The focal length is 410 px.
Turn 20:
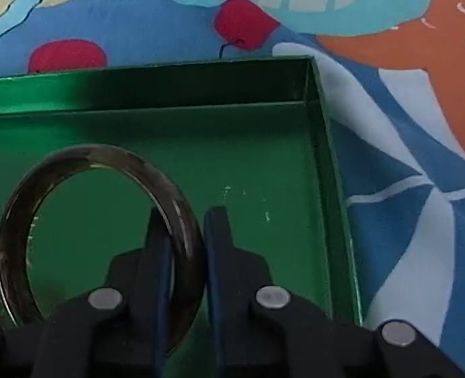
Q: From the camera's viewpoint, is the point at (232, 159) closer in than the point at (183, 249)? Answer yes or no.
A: No.
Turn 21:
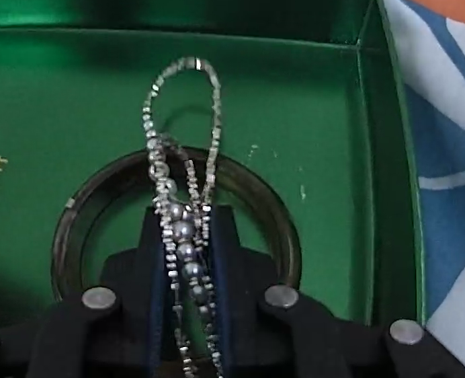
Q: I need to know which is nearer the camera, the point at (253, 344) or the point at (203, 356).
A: point at (253, 344)
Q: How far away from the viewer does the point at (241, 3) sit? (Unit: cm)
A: 15.5
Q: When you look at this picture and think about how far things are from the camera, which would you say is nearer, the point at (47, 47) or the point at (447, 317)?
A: point at (447, 317)
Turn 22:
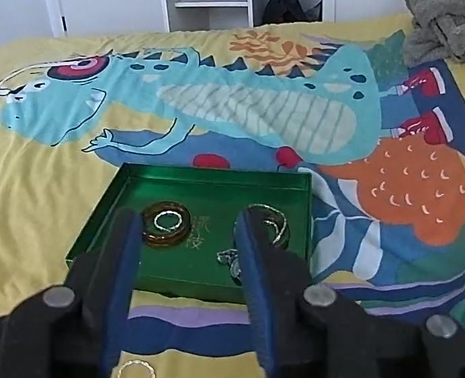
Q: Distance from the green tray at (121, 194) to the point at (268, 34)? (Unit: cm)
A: 82.0
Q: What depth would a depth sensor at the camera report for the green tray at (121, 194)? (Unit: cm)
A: 63.5
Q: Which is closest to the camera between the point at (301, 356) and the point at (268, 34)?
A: point at (301, 356)
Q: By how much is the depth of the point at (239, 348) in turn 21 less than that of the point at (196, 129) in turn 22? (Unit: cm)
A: 70.3
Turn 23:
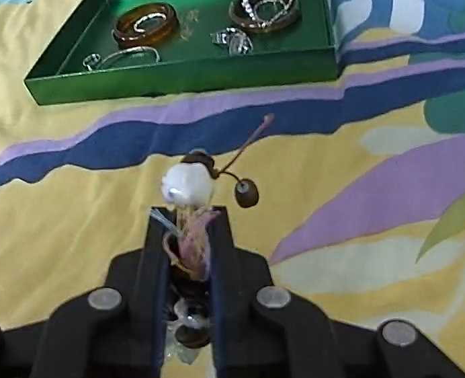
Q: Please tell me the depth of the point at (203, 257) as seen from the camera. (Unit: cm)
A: 10.7
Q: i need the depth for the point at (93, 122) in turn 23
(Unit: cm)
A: 33.8
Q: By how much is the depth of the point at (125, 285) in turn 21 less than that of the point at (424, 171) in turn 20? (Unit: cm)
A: 8.8
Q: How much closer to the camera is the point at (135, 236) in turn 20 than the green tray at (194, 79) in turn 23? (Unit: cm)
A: 14.7
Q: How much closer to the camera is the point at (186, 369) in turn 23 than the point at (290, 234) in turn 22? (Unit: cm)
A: 34.6
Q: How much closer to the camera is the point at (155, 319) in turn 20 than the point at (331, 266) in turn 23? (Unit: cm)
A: 14.3
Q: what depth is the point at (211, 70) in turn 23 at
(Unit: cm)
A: 32.7
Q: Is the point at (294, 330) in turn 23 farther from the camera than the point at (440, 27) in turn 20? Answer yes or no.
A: No.
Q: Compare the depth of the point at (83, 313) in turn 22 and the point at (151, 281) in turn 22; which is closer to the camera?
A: point at (83, 313) in turn 22
